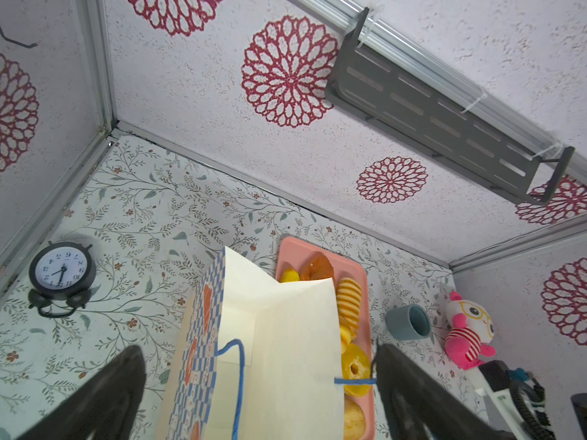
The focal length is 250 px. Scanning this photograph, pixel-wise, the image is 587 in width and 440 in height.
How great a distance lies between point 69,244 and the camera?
15.08 inches

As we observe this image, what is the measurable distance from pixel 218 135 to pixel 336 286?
0.476 meters

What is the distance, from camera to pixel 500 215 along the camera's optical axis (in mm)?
763

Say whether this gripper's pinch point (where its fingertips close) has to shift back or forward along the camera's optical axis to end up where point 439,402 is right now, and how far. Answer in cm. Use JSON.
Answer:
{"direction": "back", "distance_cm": 2.7}

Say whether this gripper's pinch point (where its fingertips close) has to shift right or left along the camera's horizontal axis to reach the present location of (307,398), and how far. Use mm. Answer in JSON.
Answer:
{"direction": "right", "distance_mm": 27}

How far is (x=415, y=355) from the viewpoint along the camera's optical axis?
69.2cm

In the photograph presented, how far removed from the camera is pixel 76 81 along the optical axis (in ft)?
1.441

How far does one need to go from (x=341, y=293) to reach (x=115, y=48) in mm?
709

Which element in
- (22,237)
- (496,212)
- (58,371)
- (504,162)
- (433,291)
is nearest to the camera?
(58,371)

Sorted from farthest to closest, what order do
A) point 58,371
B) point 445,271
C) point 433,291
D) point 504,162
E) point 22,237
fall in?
point 445,271
point 433,291
point 504,162
point 22,237
point 58,371

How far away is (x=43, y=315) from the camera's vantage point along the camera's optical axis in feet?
1.158

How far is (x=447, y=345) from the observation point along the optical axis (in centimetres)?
72.8

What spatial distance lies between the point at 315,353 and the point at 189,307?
0.274 metres

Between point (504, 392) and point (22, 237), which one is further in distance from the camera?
point (22, 237)

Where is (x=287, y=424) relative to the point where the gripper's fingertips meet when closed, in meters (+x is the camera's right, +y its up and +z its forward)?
(0.003, -0.189, 0.216)

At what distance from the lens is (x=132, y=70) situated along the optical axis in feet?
1.611

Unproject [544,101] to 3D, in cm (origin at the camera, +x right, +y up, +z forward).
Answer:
(44.3, 19.9, 50.2)

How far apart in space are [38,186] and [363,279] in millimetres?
783

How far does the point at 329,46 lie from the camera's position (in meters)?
0.450

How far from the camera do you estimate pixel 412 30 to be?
424mm

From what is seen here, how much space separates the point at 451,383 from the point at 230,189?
75.6cm

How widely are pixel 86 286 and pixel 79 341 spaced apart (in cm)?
8.3

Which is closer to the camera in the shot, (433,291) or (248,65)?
(248,65)

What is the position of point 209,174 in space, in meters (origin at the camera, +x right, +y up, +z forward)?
(-0.226, 0.113, 0.628)

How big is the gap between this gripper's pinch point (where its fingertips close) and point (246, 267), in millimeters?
185

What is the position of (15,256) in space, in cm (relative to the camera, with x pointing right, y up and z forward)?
(-50.2, -6.2, 38.2)

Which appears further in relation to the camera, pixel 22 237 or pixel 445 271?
pixel 445 271
